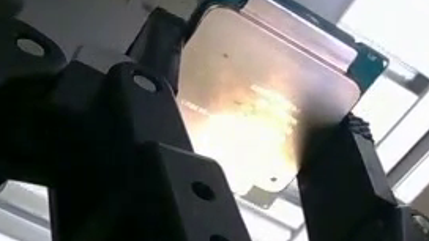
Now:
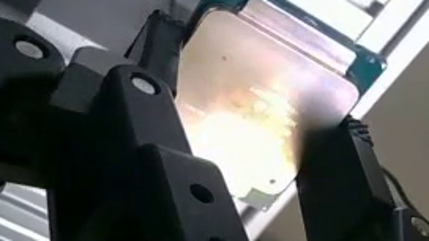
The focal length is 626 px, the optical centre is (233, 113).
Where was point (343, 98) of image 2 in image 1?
moved
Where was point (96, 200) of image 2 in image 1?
on the gripper
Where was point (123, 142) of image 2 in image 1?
on the gripper
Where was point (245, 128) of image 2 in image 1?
moved
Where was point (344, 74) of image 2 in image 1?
moved
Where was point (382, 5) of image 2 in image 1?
out of view
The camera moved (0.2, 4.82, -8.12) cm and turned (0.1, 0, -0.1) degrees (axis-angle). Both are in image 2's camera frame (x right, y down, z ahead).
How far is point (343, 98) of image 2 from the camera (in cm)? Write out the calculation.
In image 1: it moved, so can't triangulate
Estimated depth ≈ 14.4 cm
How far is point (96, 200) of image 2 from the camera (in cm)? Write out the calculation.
In image 1: it moves with the camera, so can't triangulate
Estimated depth ≈ 9.4 cm
